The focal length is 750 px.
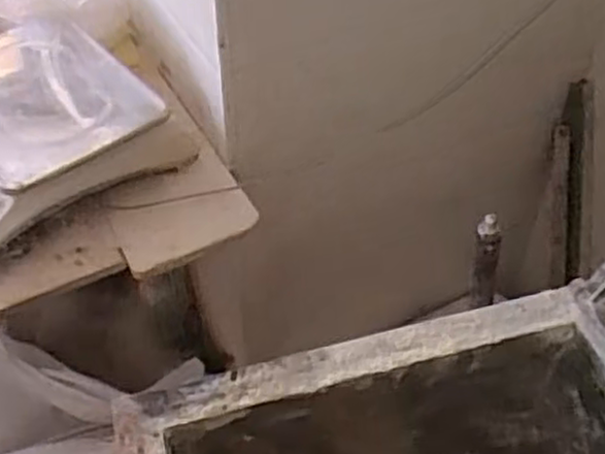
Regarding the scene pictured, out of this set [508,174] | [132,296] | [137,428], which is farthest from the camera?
[132,296]

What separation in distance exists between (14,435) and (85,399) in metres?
0.16

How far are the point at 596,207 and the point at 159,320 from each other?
2.909ft

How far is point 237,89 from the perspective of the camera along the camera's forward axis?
100.7 cm

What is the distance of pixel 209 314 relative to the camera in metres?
1.55

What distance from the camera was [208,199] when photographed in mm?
942

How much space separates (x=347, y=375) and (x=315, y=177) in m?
0.42

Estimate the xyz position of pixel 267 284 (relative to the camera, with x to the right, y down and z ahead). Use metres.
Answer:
(-0.072, 0.111, 1.492)

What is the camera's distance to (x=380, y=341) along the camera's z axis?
0.71 m

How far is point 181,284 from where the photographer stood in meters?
1.55

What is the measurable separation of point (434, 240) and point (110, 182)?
0.73m

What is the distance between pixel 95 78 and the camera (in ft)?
3.17

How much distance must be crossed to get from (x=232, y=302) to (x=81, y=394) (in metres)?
0.34

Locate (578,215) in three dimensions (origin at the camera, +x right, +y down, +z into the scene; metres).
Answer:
(0.497, -0.024, 1.387)

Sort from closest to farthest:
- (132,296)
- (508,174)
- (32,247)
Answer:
(32,247) → (508,174) → (132,296)

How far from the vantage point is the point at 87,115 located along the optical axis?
3.135 ft

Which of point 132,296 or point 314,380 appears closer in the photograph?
point 314,380

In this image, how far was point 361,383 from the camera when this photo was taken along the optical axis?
69.8 centimetres

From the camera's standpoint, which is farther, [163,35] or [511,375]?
[163,35]

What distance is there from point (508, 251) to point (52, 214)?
0.93m

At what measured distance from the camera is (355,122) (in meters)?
1.03

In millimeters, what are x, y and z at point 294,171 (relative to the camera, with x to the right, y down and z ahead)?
(-13, -78, 1045)
